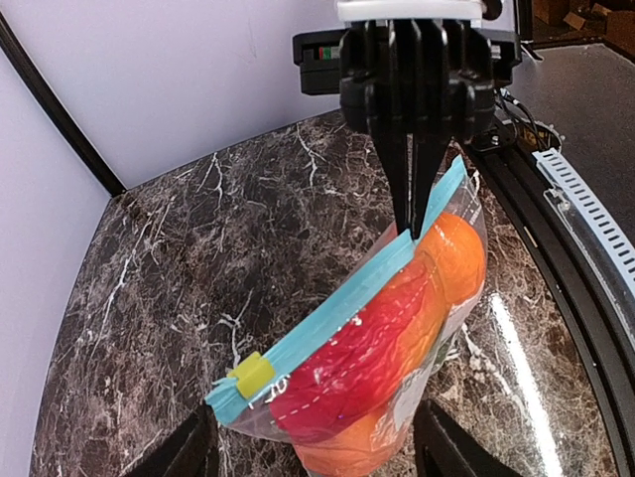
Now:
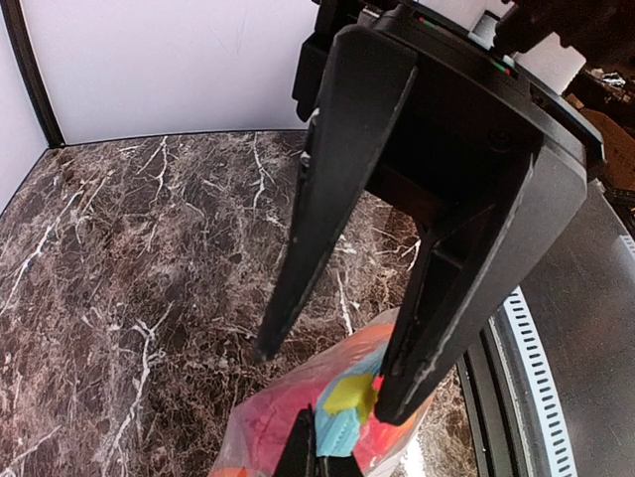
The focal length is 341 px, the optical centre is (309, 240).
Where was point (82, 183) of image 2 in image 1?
[149, 215]
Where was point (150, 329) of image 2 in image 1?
[235, 319]
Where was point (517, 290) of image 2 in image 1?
[588, 192]
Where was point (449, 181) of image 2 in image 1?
moved
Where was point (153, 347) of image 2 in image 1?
[240, 334]
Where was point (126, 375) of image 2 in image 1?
[219, 366]
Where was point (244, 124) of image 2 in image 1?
[283, 120]
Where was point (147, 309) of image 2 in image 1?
[229, 302]
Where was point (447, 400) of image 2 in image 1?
[543, 318]
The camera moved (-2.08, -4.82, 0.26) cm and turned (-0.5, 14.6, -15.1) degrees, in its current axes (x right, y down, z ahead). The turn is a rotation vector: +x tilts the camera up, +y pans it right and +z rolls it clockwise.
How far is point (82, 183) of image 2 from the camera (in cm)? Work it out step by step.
Match in image 1: (149, 215)
Lens distortion: too large to triangulate
Estimated depth ≈ 49.5 cm
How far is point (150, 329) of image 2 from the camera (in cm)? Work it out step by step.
Match in image 1: (235, 319)
Lens distortion: too large to triangulate
Estimated depth ≈ 33.9 cm
